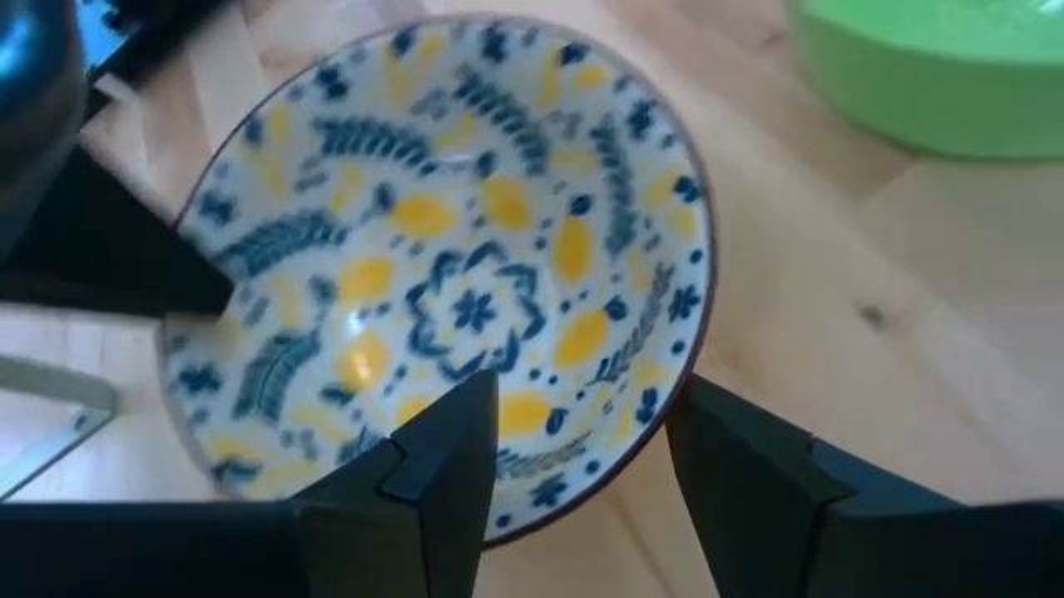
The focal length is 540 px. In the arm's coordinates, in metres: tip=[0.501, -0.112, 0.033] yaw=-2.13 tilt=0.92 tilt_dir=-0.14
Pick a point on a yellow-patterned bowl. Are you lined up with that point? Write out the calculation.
Yellow-patterned bowl: pixel (449, 210)
Where the gripper would land if lowered straight down: (641, 434)
Error right in the picture ~ -0.043 m
Error up in the picture ~ 0.064 m
Picture right, in the arm's axes = (cos(yaw), sin(yaw)) = (cos(-2.13), sin(-2.13)) = (-0.531, -0.848)
Picture up, in the arm's axes = (-sin(yaw), cos(yaw)) = (0.848, -0.531)
Move = error right * picture right + error up * picture up = -0.043 * (-0.531, -0.848) + 0.064 * (0.848, -0.531) = (0.077, 0.002) m
Goal = tip + move = (0.501, -0.112) + (0.077, 0.002) = (0.578, -0.110) m
Distance to move = sqrt(0.077**2 + 0.002**2) = 0.077 m
Lined up (within 0.02 m)? 0.077 >= 0.02, so no
